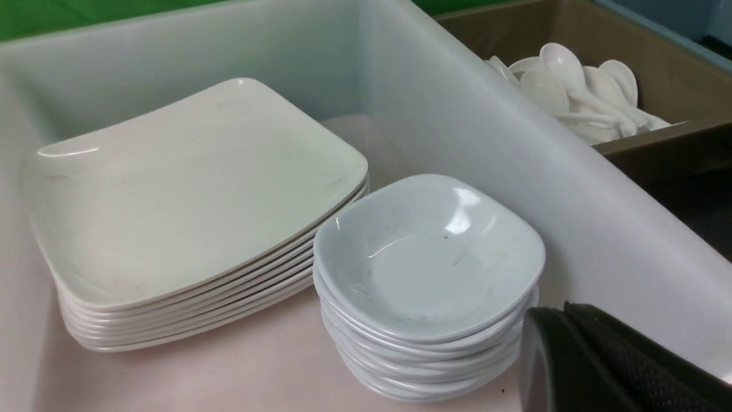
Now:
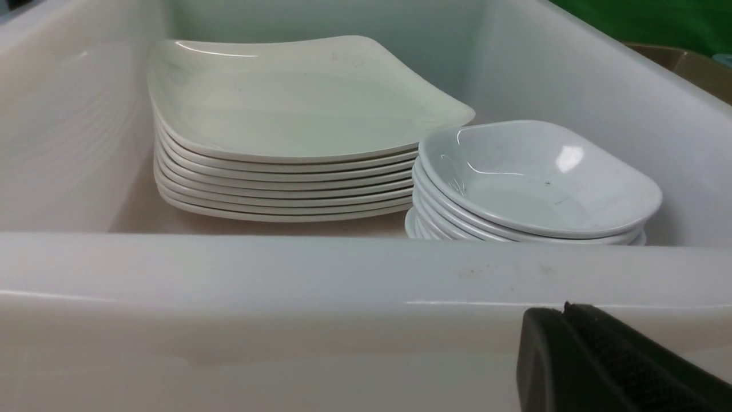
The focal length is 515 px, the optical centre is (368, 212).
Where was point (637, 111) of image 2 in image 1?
[512, 151]
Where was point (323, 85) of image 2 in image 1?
[215, 148]
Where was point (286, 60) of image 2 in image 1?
[170, 129]
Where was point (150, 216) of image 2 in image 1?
[76, 354]
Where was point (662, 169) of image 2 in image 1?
[544, 212]
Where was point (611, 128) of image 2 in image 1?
[495, 163]
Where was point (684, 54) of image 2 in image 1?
[564, 2]
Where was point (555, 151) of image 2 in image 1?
[447, 200]
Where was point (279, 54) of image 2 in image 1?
[162, 123]
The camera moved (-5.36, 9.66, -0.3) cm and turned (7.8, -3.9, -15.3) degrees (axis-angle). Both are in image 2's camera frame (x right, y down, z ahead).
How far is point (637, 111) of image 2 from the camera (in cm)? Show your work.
Same point in image 1: (512, 151)
Lens distortion: small
Corrected for the turn = (512, 151) rotated by (-7.8, 3.9, 15.3) degrees = (552, 266)
Disparity in y = 266 - 111 = 155 px
Pixels from centre = 266 - 212 = 54 px
Depth = (focal length * move down - pixels from centre * move ahead) / disparity = (515 * 9.66 - 54 * (-0.3)) / 155 = (4974.9 - (-16.2)) / 155 = 4991.1 / 155 = 32.2 cm
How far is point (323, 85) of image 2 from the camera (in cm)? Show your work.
Same point in image 1: (215, 148)
Lens distortion: small
Corrected for the turn = (215, 148) rotated by (-7.8, 3.9, 15.3) degrees = (266, 186)
Disparity in y = 186 - 85 = 101 px
Pixels from centre = 186 - 212 = -26 px
Depth = (focal length * move down - pixels from centre * move ahead) / disparity = (515 * 9.66 - (-26) * (-0.3)) / 101 = (4974.9 - 7.8) / 101 = 4967.1 / 101 = 49.2 cm
